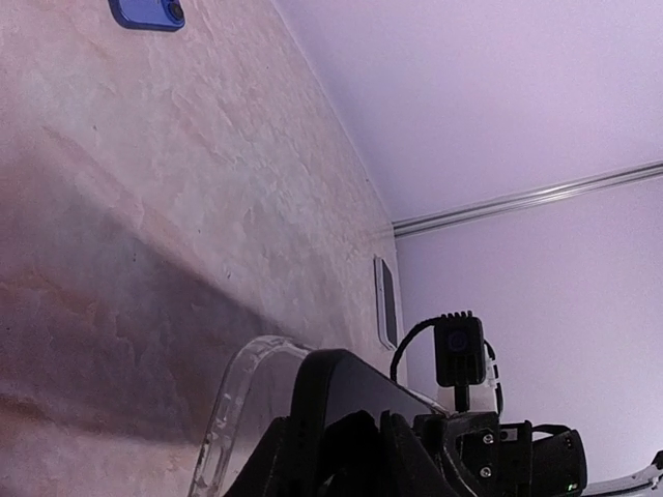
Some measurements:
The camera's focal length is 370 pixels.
TCP lateral offset to the blue phone at (x=135, y=15): 0.122 metres left
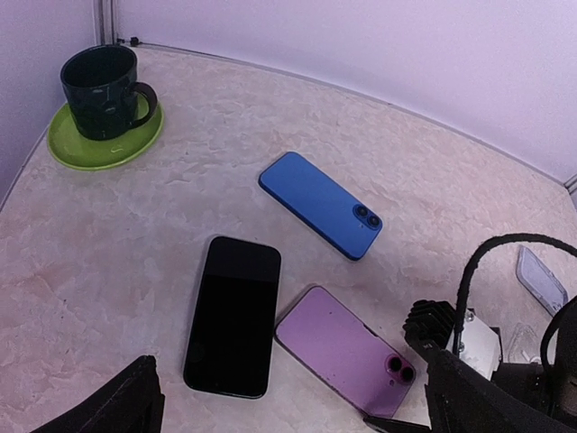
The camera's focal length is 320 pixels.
TCP lateral offset to the green saucer at (x=78, y=152): 0.246 metres left
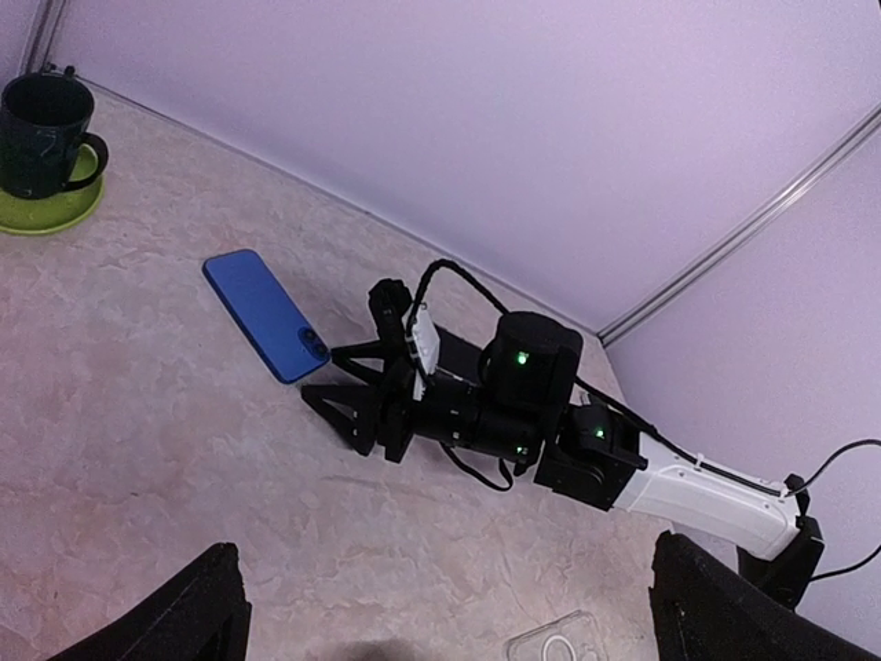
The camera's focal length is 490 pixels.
TCP lateral offset to the blue phone at (x=285, y=340): 0.146 metres left
